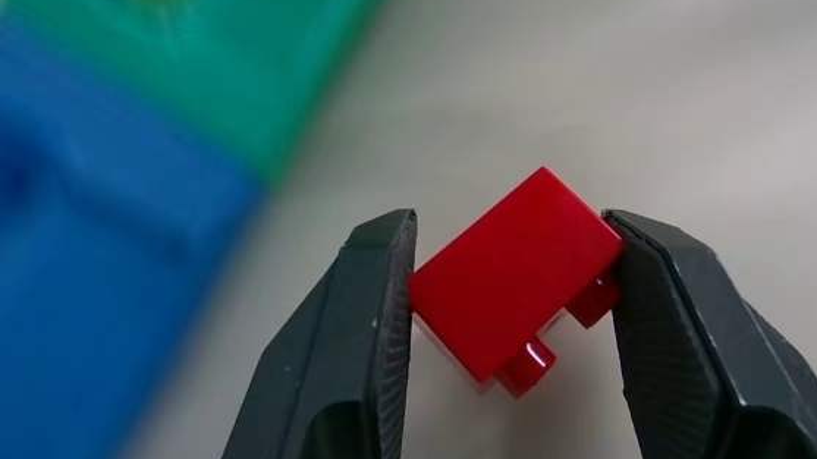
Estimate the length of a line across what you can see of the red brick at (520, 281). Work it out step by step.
Physical size ≈ 3.3 cm
Endpoints: (449, 353), (592, 210)
Size in the image = sqrt((592 - 449)^2 + (353 - 210)^2) = 202 px
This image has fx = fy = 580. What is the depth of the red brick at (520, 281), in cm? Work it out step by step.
Depth = focal length * physical size / size in the image = 580 * 3.3 / 202 = 9.5 cm
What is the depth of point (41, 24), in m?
0.106
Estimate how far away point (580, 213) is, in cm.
9.6
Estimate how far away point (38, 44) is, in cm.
10.5
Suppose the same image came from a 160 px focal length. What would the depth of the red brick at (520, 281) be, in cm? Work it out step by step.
Depth = focal length * physical size / size in the image = 160 * 3.3 / 202 = 2.6 cm
